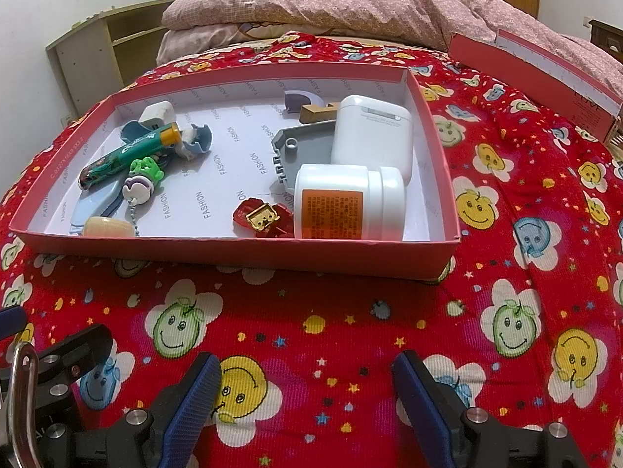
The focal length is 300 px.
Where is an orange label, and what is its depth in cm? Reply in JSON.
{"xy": [331, 212], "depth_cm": 11.2}
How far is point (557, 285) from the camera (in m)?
0.117
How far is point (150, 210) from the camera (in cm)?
16.8
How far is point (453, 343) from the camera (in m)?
0.120
